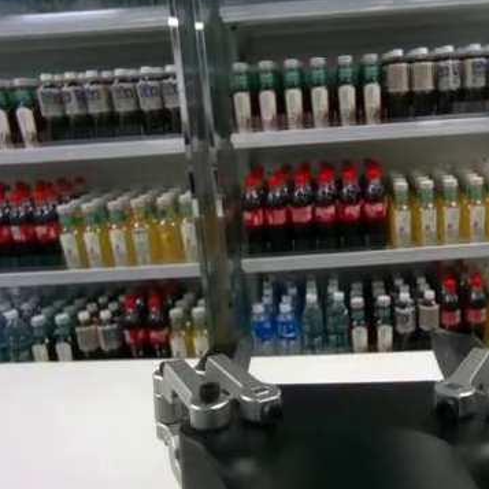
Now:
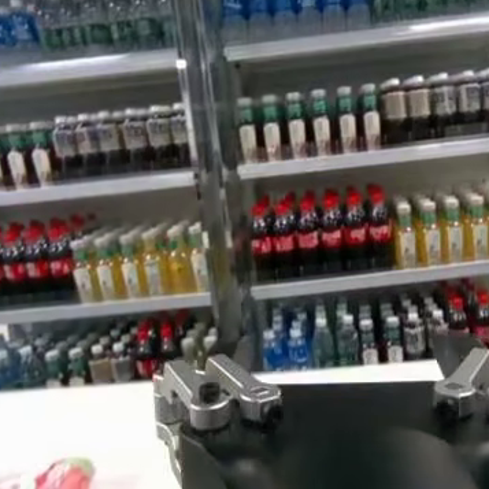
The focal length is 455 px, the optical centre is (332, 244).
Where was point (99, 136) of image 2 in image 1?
[86, 96]
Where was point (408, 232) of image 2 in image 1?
[404, 210]
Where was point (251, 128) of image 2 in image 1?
[246, 95]
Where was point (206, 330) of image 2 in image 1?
[194, 301]
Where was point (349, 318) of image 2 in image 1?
[340, 295]
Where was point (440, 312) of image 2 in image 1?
[432, 293]
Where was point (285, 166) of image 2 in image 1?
[280, 136]
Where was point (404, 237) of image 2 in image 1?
[400, 216]
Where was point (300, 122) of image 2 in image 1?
[297, 91]
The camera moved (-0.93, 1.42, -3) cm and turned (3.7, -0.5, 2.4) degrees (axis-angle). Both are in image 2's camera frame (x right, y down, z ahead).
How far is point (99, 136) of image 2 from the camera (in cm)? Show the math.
Match in image 1: (86, 96)
Lens distortion: small
Without the rotation = (86, 96) rotated by (-3.7, 0.5, -2.4) degrees = (90, 138)
Shift in x = 90 - 99 = -9 px, too small to triangulate
Depth by eye ≈ 132.7 cm
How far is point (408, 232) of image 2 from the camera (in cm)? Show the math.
Match in image 1: (404, 210)
Lens distortion: small
Without the rotation = (404, 210) rotated by (-3.7, 0.5, -2.4) degrees = (407, 236)
Shift in y = 236 - 232 = 4 px, too small to triangulate
Depth by eye ≈ 133.4 cm
